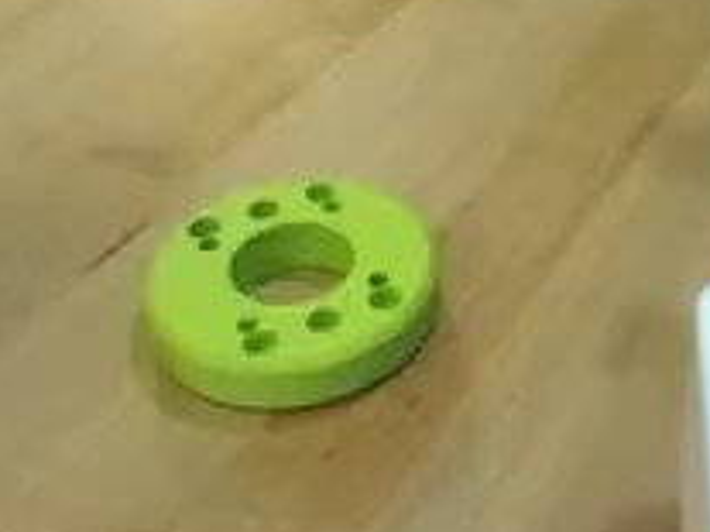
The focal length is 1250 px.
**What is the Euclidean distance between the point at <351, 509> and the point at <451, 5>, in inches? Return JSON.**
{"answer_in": 10.7}

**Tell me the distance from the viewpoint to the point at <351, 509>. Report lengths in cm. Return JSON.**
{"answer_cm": 35.4}

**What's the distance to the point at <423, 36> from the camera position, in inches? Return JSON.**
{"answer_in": 21.0}

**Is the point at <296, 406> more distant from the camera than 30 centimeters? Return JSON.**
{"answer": true}

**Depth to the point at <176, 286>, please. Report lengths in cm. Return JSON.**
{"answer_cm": 39.8}

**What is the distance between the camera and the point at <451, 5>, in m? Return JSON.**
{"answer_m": 0.552}

